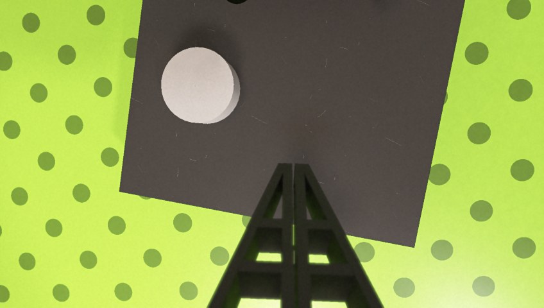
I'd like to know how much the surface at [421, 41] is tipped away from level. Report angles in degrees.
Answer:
0
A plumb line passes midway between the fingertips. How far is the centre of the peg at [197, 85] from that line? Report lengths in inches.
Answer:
2.8
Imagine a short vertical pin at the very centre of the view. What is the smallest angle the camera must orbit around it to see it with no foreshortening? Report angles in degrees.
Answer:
83
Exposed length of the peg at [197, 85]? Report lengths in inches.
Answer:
0.7
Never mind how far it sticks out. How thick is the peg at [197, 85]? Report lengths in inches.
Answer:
1.7
